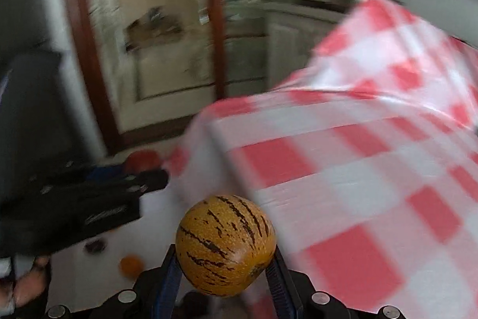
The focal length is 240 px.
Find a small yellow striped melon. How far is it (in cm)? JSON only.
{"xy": [225, 238], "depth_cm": 9.7}
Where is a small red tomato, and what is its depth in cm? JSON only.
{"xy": [142, 160], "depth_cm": 20.9}
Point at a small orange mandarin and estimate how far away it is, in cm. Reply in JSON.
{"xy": [131, 265], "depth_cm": 35.4}
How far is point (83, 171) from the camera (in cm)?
18.8
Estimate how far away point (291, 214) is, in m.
0.16
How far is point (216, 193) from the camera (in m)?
0.24
